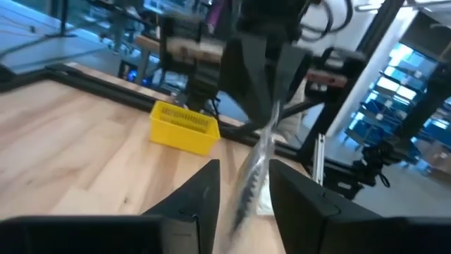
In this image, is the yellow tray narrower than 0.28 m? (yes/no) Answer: yes
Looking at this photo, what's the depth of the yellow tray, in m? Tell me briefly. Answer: Approximately 0.476 m.
